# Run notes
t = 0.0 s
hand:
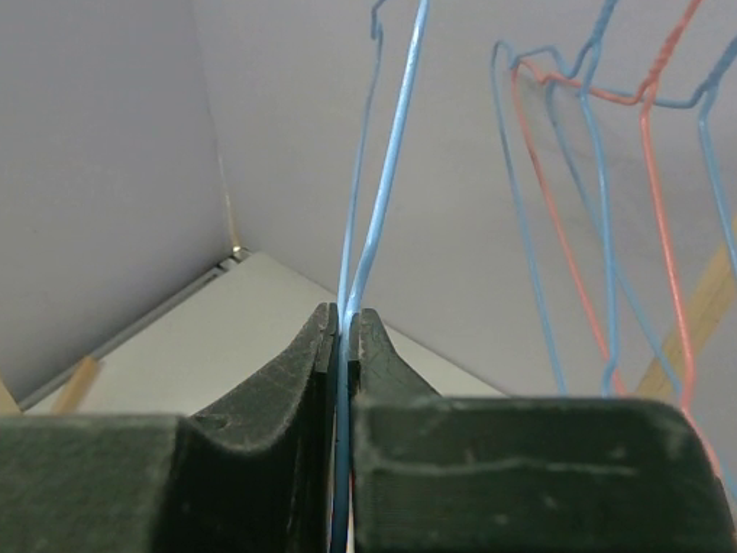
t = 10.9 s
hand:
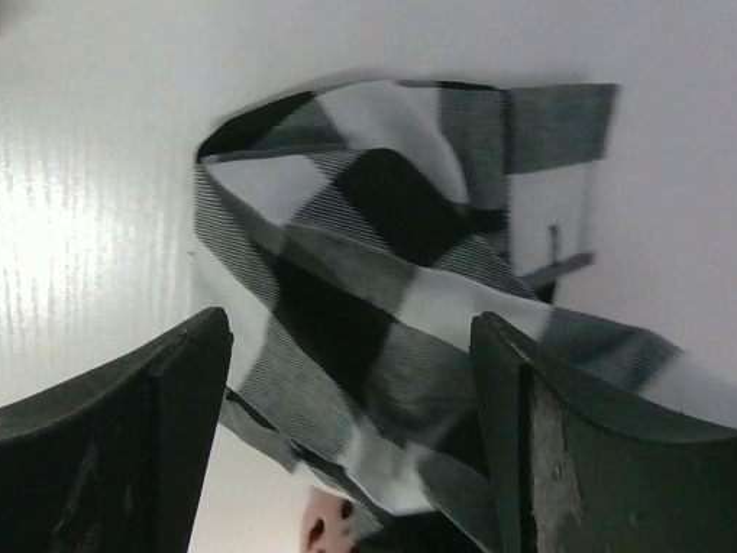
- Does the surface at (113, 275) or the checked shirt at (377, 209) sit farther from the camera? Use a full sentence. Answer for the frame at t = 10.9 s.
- Of the surface at (113, 275) and the checked shirt at (377, 209), the more distant from the viewpoint is the surface at (113, 275).
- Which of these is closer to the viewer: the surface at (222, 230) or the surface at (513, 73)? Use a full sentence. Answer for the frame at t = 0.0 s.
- Of the surface at (222, 230) and the surface at (513, 73), the camera is closer to the surface at (513, 73).
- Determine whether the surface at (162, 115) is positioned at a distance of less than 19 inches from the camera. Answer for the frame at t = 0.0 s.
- no
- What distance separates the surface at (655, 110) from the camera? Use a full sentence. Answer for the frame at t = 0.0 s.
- The range from the camera to the surface at (655, 110) is 17.5 inches.
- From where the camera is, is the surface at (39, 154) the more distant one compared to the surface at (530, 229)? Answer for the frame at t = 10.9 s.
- no
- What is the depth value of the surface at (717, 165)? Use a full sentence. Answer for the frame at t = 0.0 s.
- The surface at (717, 165) is at a depth of 17.2 inches.
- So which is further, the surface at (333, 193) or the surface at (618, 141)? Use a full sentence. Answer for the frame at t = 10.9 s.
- Measured from the camera, the farther of the surface at (333, 193) and the surface at (618, 141) is the surface at (618, 141).
